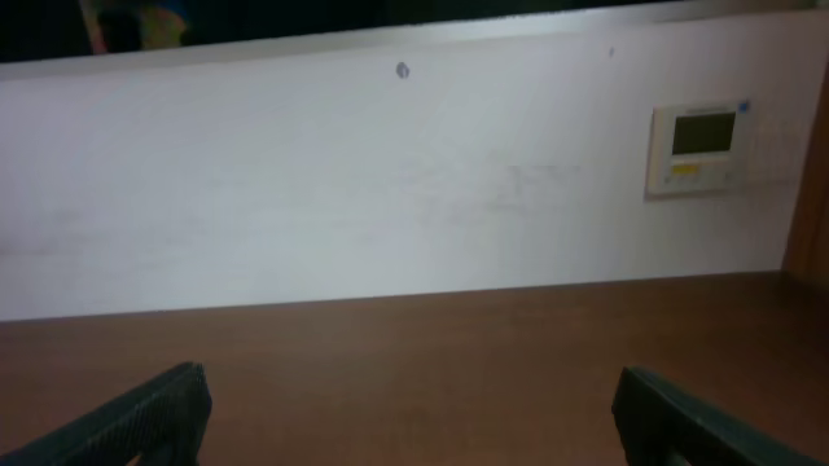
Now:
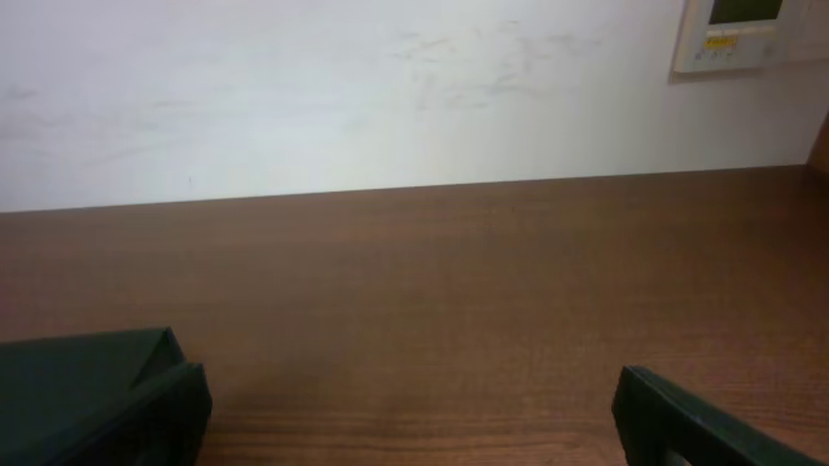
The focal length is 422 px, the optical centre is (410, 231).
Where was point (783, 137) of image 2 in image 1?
[755, 246]
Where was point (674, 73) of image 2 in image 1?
[648, 193]
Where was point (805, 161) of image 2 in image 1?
[779, 267]
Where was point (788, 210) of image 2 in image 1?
[768, 318]
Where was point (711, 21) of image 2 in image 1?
[674, 152]
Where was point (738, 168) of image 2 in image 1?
[720, 274]
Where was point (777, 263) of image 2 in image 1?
[762, 375]
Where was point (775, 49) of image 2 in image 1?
[733, 174]
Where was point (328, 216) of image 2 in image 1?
[339, 325]
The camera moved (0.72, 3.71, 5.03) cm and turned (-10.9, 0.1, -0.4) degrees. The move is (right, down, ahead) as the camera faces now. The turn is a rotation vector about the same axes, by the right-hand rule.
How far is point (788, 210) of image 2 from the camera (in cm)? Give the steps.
Same point in image 1: (768, 318)
Lens distortion: small
With the camera's turn undone = (768, 318) rotated by (10.9, -0.1, 0.4) degrees = (759, 239)
Shift in x = 759 - 788 = -29 px
Pixels from centre = 759 - 410 = 349 px
Depth = (focal length · move right - pixels from centre · move ahead) / shift = (422 · 0.72 - 349 · 5.03) / (-29) = (303.84 - 1755.47) / (-29) = -1451.63 / (-29) = 50.1 cm
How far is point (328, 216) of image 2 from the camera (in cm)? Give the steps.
Same point in image 1: (339, 325)
Lens distortion: small
With the camera's turn undone = (339, 325) rotated by (10.9, -0.1, 0.4) degrees = (340, 243)
Shift in y = 243 - 216 = 27 px
Pixels from centre = 243 - 231 = 12 px
Depth = (focal length · move down - pixels from centre · move ahead) / shift = (422 · 3.71 - 12 · 5.03) / 27 = (1565.62 - 60.36) / 27 = 1505.26 / 27 = 55.8 cm
